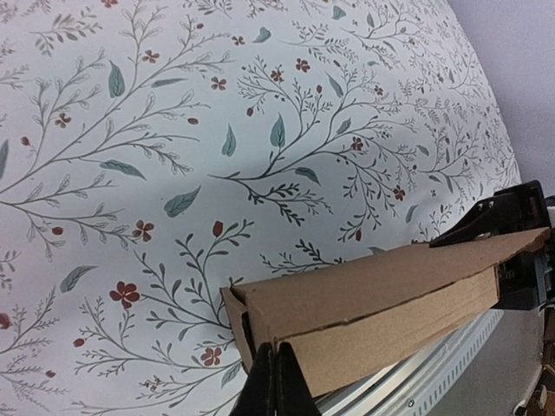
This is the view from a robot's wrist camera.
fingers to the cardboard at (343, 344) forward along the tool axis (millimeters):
27
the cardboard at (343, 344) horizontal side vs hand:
right
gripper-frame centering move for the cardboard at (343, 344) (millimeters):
33 right, 29 down
